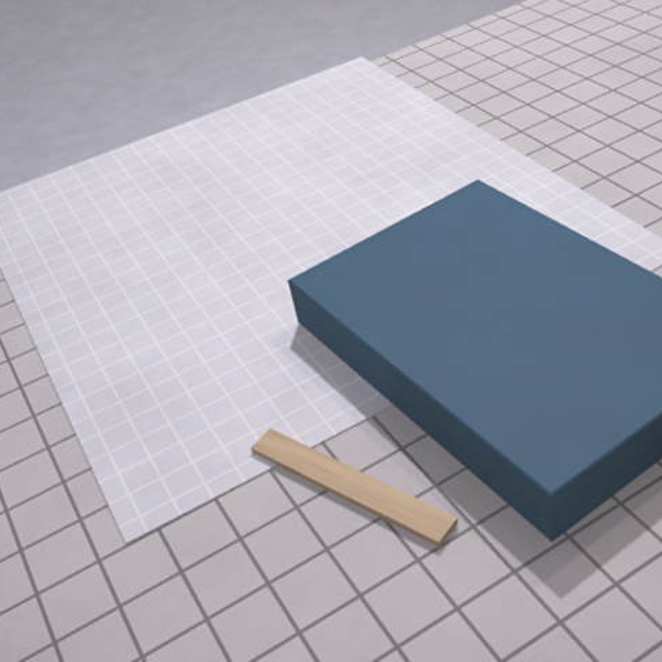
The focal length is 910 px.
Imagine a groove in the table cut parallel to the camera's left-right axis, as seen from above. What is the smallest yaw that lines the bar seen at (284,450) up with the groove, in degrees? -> 38
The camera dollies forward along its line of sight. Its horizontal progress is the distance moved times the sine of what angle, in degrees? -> 51
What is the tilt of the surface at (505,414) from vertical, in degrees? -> 90
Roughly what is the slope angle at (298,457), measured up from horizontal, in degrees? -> 0
